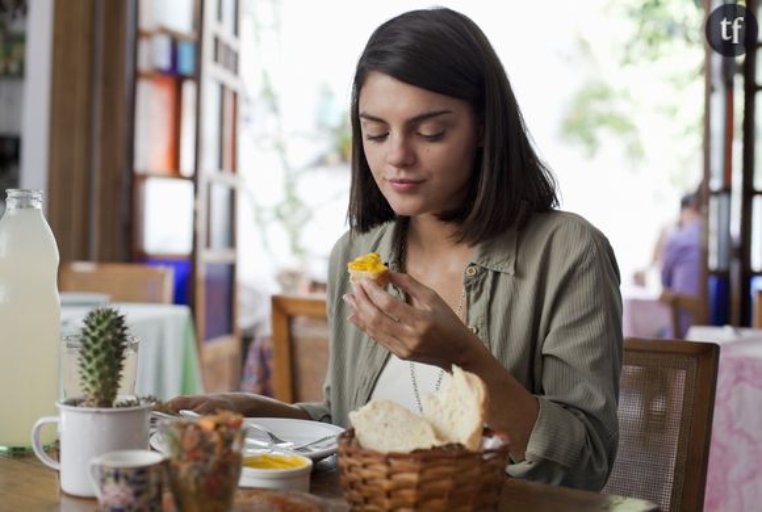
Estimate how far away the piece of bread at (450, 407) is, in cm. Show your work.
Opposite edges: (454, 365), (454, 443)
True size ≈ 7.5 cm
Size in pixels = 443 − 365 = 78 px
Focal length ≈ 960 px
Distance from the camera = focal length × true size ÷ size in pixels = 960 × 7.5 ÷ 78 = 92.3 cm
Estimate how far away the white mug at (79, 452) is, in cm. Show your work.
Opposite edges: (31, 445), (148, 445)
True size ≈ 11.8 cm
Size in pixels = 148 − 31 = 117 px
Distance from the camera = focal length × true size ÷ size in pixels = 960 × 11.8 ÷ 117 = 96.8 cm
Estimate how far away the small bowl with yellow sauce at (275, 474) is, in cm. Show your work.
Opposite edges: (241, 468), (311, 473)
True size ≈ 7.3 cm
Size in pixels = √((311 − 241)² + (473 − 468)²) = 70 px
Distance from the camera = focal length × true size ÷ size in pixels = 960 × 7.3 ÷ 70 = 100.1 cm
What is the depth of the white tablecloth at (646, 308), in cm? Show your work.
Opposite edges: (647, 288), (646, 337)
True size ≈ 27.3 cm
Size in pixels = √((647 − 646)² + (337 − 288)²) = 49 px
Distance from the camera = focal length × true size ÷ size in pixels = 960 × 27.3 ÷ 49 = 534.9 cm
